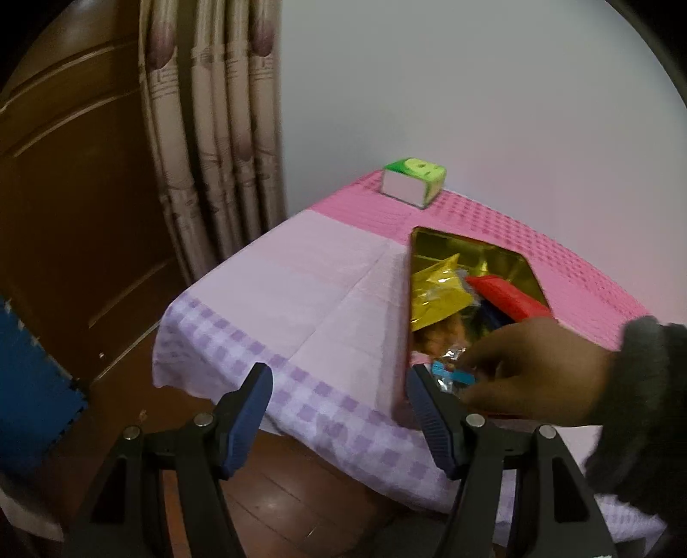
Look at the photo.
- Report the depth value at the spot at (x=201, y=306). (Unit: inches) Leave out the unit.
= 10.6
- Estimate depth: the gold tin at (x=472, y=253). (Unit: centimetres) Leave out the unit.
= 32.9
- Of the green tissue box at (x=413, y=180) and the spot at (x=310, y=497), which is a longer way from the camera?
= spot at (x=310, y=497)
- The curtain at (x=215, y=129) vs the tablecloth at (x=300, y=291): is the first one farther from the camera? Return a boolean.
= True
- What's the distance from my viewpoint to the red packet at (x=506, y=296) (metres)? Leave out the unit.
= 0.238
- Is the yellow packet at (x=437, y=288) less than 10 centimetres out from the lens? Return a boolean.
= False
